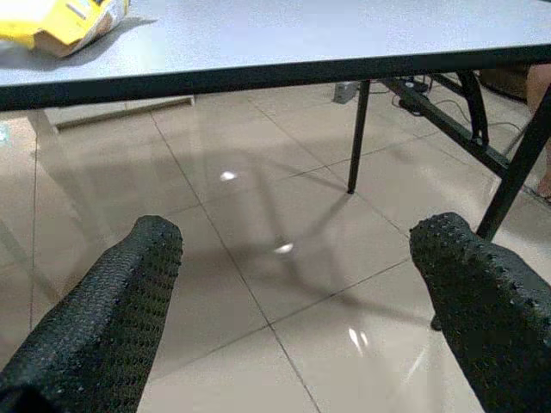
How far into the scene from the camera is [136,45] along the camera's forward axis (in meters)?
0.382

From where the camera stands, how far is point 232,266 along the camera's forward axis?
1.021m

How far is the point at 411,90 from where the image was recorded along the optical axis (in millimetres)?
784

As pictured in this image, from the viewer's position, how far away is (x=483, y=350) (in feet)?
0.239

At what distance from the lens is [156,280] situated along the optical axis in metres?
0.083

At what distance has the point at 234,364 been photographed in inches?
32.29

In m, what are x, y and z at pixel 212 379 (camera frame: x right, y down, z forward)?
(-0.144, 0.404, 0.795)

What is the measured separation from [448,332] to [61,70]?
37.4 cm

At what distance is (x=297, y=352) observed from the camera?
84.0cm

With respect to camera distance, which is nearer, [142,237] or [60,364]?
[60,364]

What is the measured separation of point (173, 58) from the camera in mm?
348

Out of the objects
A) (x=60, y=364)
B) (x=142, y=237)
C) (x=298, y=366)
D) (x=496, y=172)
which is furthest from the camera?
(x=298, y=366)

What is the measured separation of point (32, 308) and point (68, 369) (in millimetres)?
1086

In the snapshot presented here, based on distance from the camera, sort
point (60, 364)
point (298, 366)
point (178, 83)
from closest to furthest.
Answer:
1. point (60, 364)
2. point (178, 83)
3. point (298, 366)

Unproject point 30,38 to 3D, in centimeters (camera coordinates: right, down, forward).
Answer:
(-21.6, -14.5, 30.9)

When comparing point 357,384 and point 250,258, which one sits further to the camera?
point 250,258

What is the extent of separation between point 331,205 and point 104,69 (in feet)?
3.164

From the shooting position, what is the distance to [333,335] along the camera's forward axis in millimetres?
868

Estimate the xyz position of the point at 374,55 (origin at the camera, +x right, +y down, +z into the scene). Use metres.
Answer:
(0.102, -0.152, 0.359)

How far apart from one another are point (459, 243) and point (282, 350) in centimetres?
83.6

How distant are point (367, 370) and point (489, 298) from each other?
0.842m

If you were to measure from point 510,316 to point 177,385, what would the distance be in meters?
0.861

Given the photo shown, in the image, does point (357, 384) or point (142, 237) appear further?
point (357, 384)
